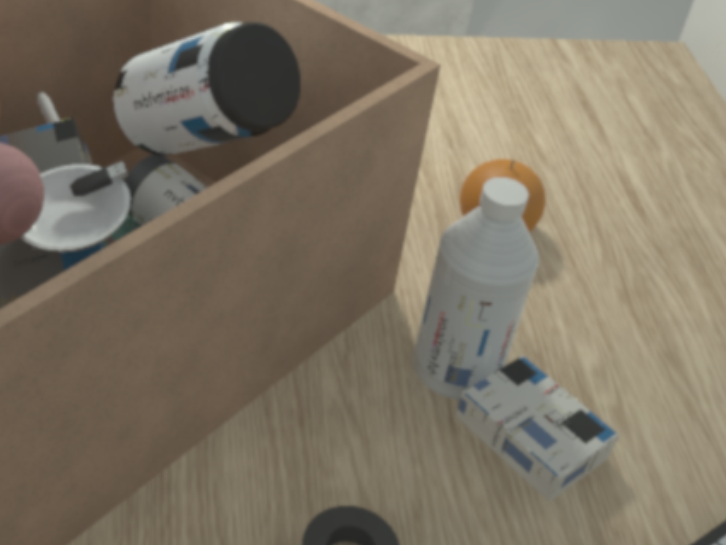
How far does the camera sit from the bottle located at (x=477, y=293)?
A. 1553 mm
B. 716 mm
B
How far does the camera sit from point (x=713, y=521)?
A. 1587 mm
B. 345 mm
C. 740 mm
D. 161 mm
C
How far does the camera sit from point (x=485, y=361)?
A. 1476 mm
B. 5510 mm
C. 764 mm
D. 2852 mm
C
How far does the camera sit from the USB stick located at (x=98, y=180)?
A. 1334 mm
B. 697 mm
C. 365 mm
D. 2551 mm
B
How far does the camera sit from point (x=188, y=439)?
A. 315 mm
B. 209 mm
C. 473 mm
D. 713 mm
D
